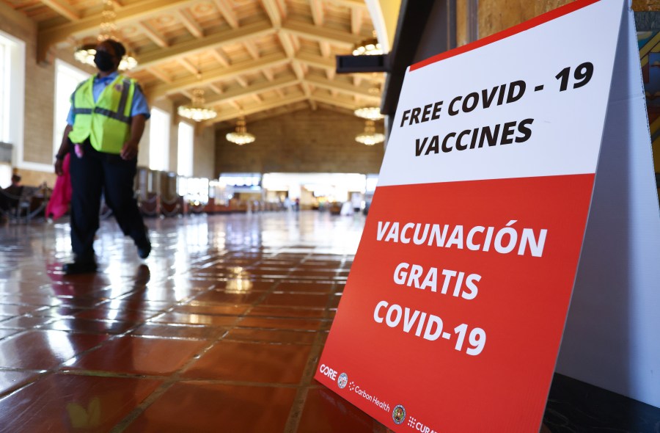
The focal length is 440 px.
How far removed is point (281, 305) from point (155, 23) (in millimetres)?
12933

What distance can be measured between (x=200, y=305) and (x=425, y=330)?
3.43ft

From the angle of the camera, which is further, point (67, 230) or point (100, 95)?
point (67, 230)

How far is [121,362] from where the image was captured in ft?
3.22

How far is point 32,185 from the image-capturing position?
11172 mm

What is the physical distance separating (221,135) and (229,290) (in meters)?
24.2

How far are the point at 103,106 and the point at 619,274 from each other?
2.25m

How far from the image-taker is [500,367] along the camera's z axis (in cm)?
59

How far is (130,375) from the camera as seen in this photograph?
2.98ft

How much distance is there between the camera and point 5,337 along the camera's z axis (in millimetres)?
1135

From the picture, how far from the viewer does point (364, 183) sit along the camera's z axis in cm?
2409

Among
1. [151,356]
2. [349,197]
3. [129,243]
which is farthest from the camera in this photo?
[349,197]

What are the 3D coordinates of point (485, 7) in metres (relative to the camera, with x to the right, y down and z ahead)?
(0.51, -0.69, 1.46)

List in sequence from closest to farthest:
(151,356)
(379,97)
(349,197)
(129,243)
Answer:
1. (151,356)
2. (129,243)
3. (379,97)
4. (349,197)

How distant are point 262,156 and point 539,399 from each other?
2441 centimetres

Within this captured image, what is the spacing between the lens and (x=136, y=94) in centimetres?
234

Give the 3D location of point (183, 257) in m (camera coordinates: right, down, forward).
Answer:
(-0.98, 0.28, 2.96)

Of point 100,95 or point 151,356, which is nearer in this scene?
point 151,356

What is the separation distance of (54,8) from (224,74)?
6.23 meters

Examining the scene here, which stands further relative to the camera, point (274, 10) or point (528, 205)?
point (274, 10)

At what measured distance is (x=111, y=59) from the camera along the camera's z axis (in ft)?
7.45

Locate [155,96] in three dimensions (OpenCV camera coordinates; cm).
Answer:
(-629, -433, 1605)

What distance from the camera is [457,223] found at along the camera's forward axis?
0.74 metres
